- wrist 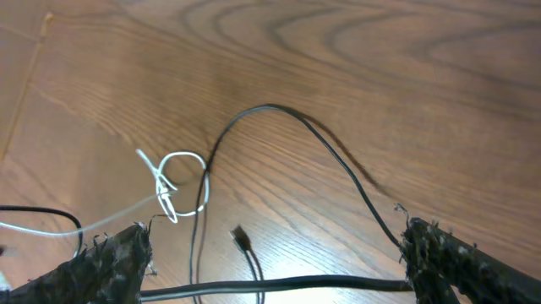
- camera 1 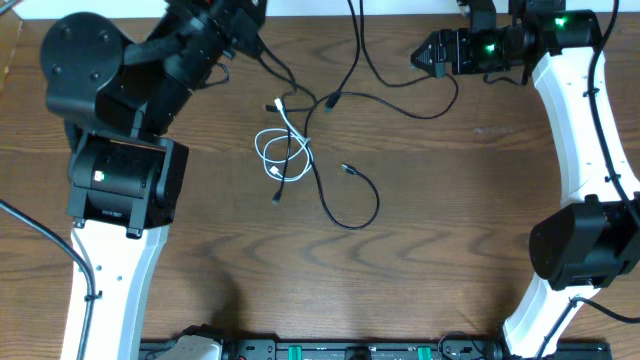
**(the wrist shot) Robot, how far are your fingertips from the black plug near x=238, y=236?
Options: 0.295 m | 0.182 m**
0.295 m

